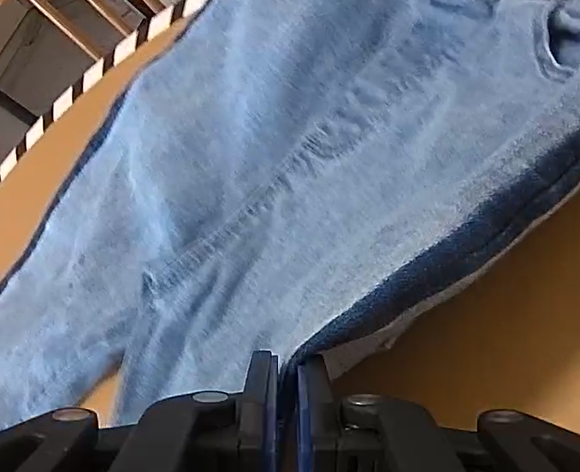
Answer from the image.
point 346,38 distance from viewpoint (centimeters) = 33.9
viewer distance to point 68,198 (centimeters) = 46.2
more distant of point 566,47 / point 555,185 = point 566,47
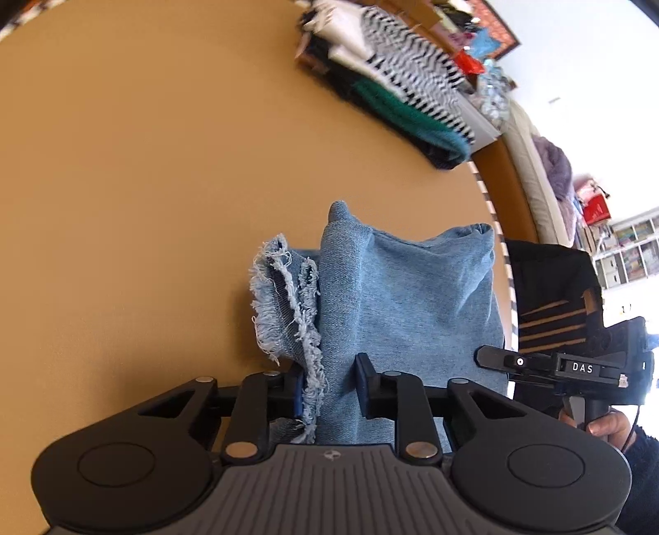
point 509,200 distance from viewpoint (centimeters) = 132.0
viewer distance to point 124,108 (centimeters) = 18.2
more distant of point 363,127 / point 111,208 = point 363,127
